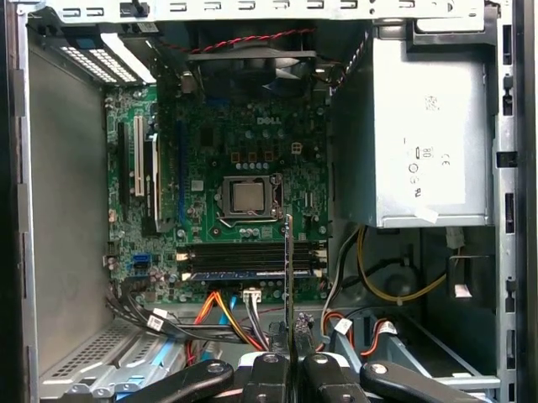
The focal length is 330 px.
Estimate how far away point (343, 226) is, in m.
0.38
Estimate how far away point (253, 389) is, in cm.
9.3
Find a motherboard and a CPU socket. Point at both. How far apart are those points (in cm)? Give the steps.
Motherboard: pixel (208, 174), depth ~ 37.0 cm
CPU socket: pixel (247, 197), depth ~ 36.5 cm
Gap across the image ~ 5.1 cm
Depth gap = 37.0 - 36.5 = 0.5 cm
Total distance = sqrt(gap across the image**2 + depth gap**2) = sqrt(5.1**2 + 0.5**2) = 5.1 cm
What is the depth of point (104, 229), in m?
0.36
